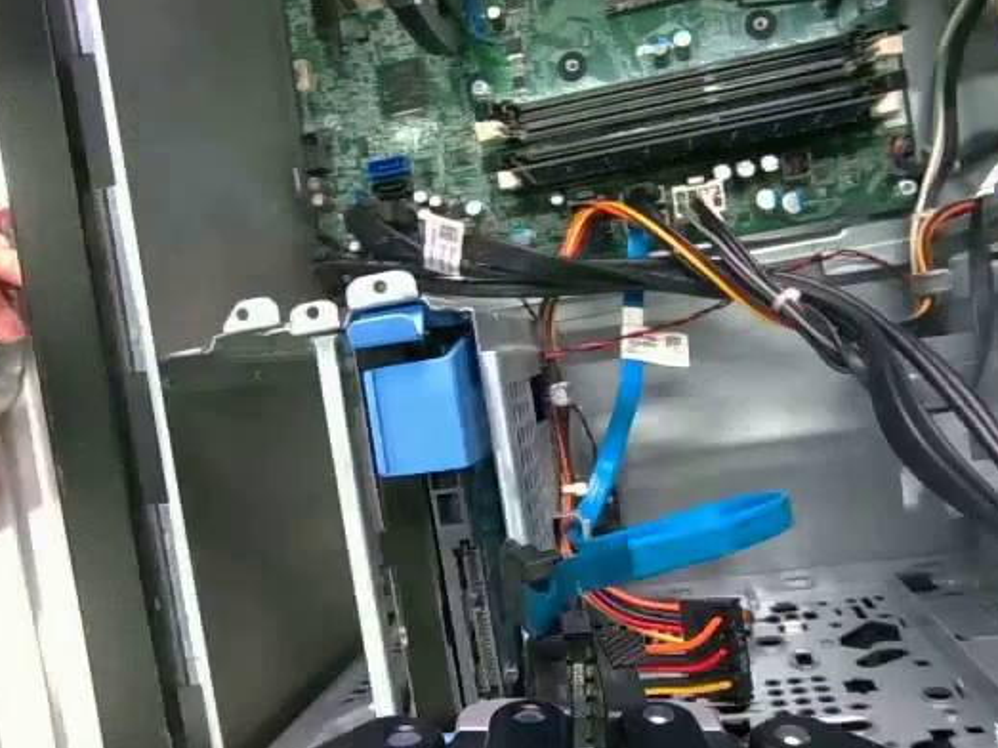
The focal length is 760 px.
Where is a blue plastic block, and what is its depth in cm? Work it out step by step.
Pixel: (424, 403)
Edges: (368, 418), (481, 400)
Size in pixels = √((481 − 368)² + (418 − 400)²) = 114 px
Actual size ≈ 2.8 cm
Distance = focal length × actual size ÷ size in pixels = 760 × 2.8 ÷ 114 = 18.7 cm
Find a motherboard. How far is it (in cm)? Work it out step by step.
Pixel: (508, 65)
Edges: (296, 80), (902, 74)
Size in pixels = √((902 − 296)² + (80 − 74)²) = 606 px
Actual size ≈ 24.2 cm
Distance = focal length × actual size ÷ size in pixels = 760 × 24.2 ÷ 606 = 30.3 cm
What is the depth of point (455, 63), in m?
0.317
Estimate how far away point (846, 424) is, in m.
0.313
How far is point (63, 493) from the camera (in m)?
0.177
